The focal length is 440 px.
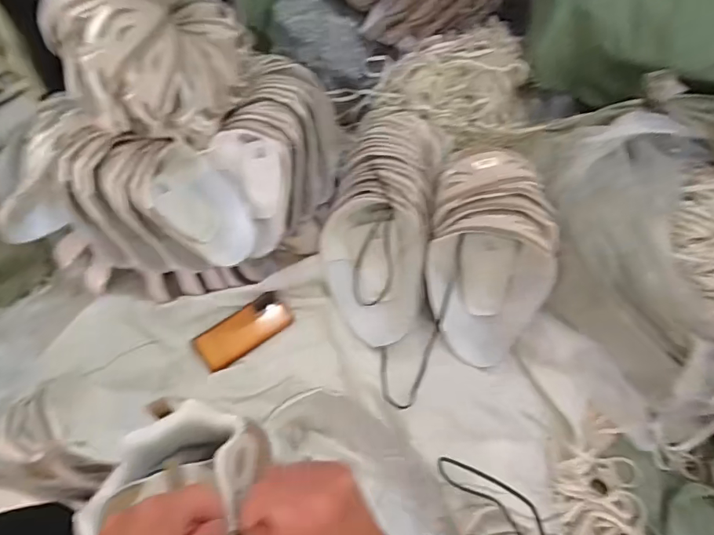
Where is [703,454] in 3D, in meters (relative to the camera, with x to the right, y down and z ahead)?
(0.552, 0.298, 0.705)

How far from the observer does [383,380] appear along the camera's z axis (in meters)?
0.73

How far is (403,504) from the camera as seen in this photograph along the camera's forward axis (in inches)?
22.68

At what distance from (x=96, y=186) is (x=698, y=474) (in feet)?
3.31

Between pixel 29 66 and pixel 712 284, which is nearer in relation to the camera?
pixel 712 284

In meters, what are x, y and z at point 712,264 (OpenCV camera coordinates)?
(0.541, -0.004, 0.675)

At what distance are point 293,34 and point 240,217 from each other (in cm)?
48.1

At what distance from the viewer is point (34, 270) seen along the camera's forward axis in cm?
82.3

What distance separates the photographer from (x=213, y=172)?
79.3 cm

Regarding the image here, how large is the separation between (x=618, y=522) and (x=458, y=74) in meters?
0.84

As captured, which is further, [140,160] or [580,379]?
[580,379]

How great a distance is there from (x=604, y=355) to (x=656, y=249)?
20.0 cm

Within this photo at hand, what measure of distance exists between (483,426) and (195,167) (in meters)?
0.65

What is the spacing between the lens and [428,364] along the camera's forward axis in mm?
764

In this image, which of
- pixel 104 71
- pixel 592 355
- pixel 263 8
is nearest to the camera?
pixel 104 71

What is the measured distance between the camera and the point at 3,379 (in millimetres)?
637

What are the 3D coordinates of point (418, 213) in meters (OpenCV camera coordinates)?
(0.101, -0.088, 0.725)

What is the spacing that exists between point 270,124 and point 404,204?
0.25 meters

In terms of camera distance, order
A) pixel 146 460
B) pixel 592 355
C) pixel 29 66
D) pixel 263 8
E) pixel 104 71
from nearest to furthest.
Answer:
pixel 146 460
pixel 104 71
pixel 592 355
pixel 29 66
pixel 263 8

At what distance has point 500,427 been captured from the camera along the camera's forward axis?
70.7 cm

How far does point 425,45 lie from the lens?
3.154 feet

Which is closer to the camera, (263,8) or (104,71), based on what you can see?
(104,71)

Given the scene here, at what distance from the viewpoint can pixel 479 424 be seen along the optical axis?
704mm
